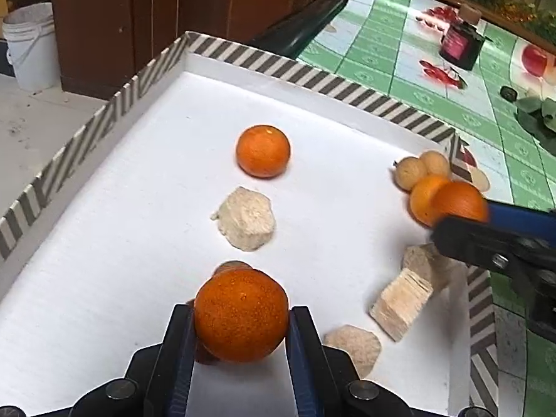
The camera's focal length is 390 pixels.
If a lid made to fit the orange at (x=242, y=310) were put over the white bucket at (x=29, y=27), would it be too small? Return JSON.
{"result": "yes"}

If the robot turned its wrist camera as little as possible so that the white bucket at (x=29, y=27) ended up dead centre, would it turn right or left? Return JSON.
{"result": "left"}

Suppose the right arm holds the white bucket at (x=29, y=27) and the left arm holds the orange at (x=242, y=310), each across its width. Which arm has its fingers farther apart, right arm or left arm? Return JSON.
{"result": "right arm"}

Pushed sideways the short way to the frame's border, which border does the white bucket at (x=29, y=27) hit, right or left? Return JSON.
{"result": "left"}

